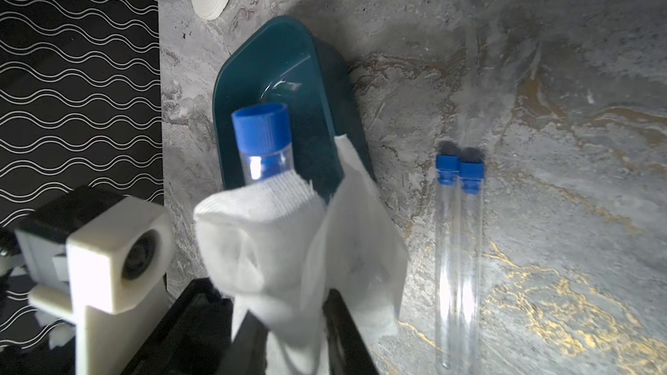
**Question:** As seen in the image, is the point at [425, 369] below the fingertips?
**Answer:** yep

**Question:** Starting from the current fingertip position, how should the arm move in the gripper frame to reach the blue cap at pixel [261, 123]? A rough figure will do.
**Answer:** 1 inch left, 2 inches up and 1 inch forward

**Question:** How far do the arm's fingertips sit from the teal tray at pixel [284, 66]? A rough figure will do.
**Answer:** 10 inches

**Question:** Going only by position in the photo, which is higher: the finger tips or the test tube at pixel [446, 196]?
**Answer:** the test tube at pixel [446, 196]

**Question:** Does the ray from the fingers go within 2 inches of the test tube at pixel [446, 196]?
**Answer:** nope

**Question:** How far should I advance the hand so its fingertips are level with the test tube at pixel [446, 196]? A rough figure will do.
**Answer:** 5 inches

